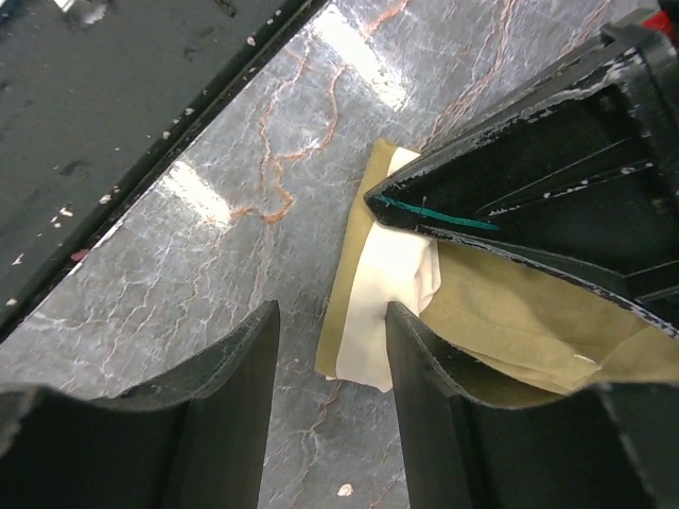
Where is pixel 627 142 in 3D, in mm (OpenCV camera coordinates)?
(66, -26, 94)

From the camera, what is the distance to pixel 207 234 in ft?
0.515

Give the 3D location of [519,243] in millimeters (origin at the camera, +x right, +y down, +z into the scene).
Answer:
(56, -4, 127)

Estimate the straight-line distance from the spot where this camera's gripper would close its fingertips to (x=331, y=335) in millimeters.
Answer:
12

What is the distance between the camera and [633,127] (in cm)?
9.0

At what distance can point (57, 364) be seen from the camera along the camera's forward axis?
16.2 centimetres

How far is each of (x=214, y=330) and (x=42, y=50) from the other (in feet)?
0.371

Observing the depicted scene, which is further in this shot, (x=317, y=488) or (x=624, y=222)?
(x=317, y=488)

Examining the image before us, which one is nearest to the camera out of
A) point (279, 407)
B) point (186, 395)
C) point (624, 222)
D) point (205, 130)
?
point (186, 395)

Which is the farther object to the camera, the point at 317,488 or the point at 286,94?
the point at 317,488

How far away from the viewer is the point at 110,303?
159 millimetres

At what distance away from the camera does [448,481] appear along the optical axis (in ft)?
0.227

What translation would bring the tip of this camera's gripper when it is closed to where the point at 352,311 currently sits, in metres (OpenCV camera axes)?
(0.007, 0.000, 0.002)

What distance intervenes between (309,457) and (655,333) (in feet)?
0.502

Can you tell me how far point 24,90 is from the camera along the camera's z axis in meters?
0.138

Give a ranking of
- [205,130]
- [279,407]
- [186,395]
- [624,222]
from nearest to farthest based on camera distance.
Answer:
[186,395] → [624,222] → [205,130] → [279,407]

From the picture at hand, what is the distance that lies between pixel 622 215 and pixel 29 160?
186 millimetres

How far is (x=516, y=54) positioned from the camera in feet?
0.507

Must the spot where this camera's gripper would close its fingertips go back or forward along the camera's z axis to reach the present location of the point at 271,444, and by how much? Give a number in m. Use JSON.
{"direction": "forward", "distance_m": 0.031}

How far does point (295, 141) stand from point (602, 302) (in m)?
0.133

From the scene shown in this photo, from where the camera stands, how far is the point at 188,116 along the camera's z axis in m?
0.147

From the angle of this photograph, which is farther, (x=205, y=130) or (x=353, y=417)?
(x=353, y=417)

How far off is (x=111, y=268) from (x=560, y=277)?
0.507ft

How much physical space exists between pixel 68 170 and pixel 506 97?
15.2 cm

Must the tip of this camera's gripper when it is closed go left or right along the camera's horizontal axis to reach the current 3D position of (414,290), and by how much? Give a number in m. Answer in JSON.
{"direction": "right", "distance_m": 0.030}

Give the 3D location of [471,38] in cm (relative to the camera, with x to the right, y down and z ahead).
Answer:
(4.9, -8.0, 15.2)

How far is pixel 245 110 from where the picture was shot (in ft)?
0.488
